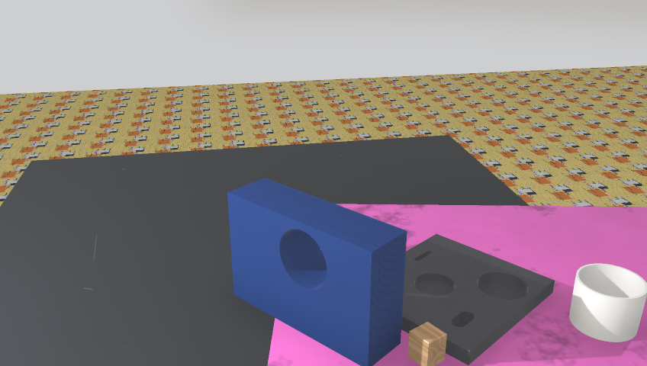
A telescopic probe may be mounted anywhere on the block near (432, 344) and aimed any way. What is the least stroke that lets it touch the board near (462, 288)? 0.2 inches
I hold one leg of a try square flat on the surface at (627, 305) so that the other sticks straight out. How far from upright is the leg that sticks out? 90°
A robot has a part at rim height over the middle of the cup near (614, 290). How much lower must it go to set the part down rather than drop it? 1.4 inches
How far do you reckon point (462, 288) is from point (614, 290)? 4.8 inches
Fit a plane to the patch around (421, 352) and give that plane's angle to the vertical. 0°
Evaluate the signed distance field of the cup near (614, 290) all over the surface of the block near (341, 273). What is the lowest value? 5.6 inches
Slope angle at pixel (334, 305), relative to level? 90°
